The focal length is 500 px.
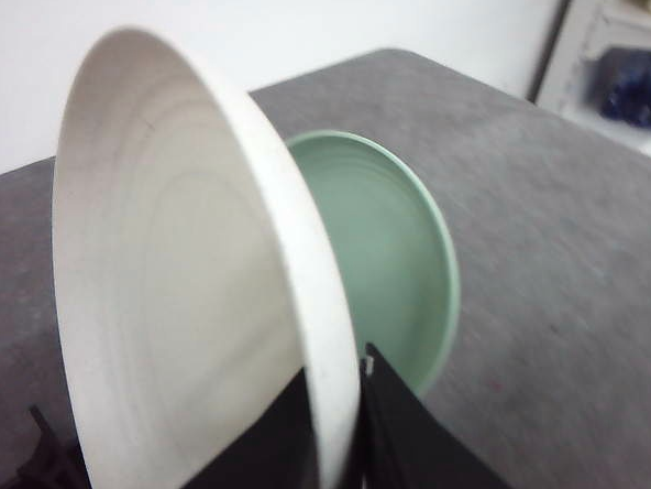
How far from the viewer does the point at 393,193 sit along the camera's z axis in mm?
322

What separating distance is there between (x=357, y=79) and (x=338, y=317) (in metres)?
0.779

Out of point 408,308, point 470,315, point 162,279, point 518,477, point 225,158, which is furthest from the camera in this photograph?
point 470,315

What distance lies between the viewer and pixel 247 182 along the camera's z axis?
5.84 inches

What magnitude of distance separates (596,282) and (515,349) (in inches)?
5.31

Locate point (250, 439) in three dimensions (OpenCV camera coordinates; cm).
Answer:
(-1.2, 3.2, 8.4)

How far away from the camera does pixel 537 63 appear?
1.334 m

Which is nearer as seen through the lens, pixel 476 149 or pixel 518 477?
pixel 518 477

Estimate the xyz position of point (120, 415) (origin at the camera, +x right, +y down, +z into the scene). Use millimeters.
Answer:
(-87, 73, 219)

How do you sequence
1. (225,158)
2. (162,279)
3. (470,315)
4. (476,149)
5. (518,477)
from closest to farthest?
(225,158) < (162,279) < (518,477) < (470,315) < (476,149)

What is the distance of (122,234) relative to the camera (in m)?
0.207

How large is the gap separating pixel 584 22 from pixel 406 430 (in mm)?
1441

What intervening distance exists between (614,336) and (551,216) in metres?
0.171

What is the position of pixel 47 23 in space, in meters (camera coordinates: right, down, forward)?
(-0.288, -0.229, 0.531)

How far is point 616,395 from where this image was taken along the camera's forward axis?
403 mm

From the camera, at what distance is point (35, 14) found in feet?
1.702

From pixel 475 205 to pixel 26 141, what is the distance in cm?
52.0

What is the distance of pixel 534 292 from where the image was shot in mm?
483

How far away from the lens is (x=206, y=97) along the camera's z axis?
0.490 feet

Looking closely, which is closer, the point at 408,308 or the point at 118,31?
the point at 118,31

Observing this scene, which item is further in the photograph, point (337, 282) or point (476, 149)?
point (476, 149)

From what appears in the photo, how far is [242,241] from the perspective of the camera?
15.7cm

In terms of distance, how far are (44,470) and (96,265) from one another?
0.185 metres
